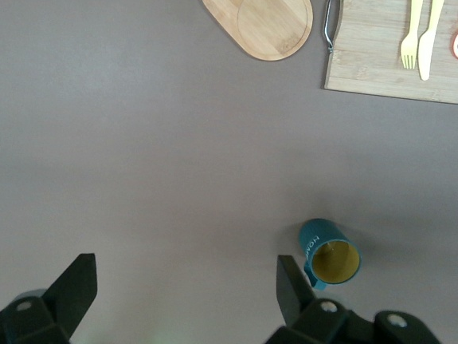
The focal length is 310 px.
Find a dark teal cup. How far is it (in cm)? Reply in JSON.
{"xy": [333, 256], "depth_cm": 57.3}
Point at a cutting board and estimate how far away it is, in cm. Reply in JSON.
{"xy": [365, 61], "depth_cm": 52.4}
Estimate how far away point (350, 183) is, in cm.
57.6
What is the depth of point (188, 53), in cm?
55.4
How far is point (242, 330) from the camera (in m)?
0.636
